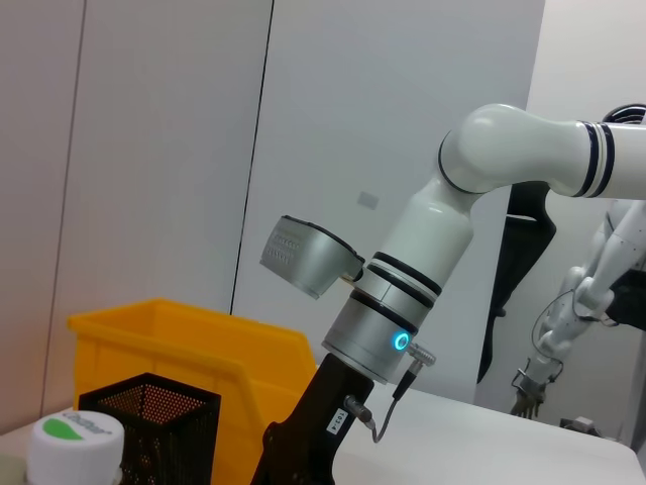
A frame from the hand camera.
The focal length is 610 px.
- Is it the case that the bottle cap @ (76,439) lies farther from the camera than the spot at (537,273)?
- Nope
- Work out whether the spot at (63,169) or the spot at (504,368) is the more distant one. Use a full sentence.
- Seen from the camera, of the spot at (63,169) and the spot at (504,368) the further one is the spot at (504,368).
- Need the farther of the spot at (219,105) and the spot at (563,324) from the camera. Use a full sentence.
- Between the spot at (219,105) and the spot at (563,324), the one lying at greater depth is the spot at (563,324).
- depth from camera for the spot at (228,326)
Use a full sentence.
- Relative to the camera, the spot at (228,326) sits at a depth of 25.2 inches.
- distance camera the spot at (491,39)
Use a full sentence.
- The spot at (491,39) sits 34.1 inches from the camera.
